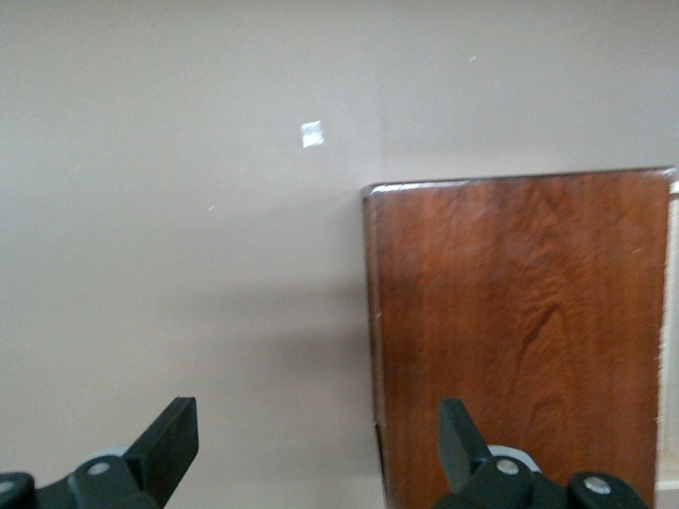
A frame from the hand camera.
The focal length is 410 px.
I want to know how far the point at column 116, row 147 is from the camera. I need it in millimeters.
537 mm.
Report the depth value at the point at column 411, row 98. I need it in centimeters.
53.2 cm.
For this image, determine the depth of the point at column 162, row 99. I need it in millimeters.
529 mm.
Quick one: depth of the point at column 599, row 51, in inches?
20.7 in.
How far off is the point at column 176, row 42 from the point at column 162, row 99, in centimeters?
7.2 cm.
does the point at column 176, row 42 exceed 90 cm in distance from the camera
No.
